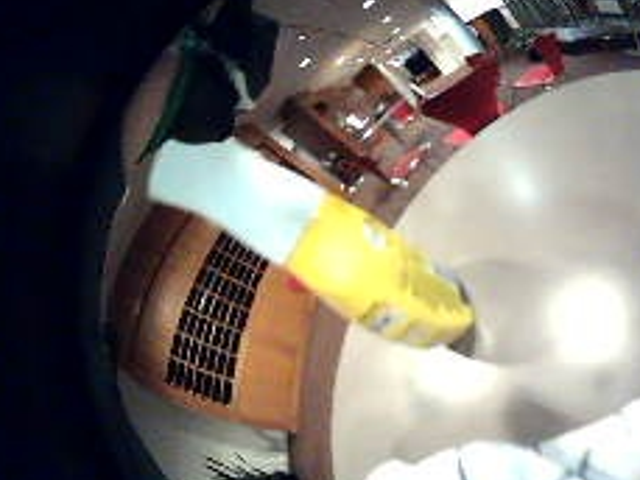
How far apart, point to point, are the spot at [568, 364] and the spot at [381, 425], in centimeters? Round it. 21
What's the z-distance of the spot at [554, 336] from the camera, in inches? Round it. 3
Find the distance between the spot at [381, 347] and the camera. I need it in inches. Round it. 10
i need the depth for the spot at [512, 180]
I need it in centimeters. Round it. 19
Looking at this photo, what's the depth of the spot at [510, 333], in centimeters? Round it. 11
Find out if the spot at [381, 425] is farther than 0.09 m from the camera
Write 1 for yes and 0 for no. 1
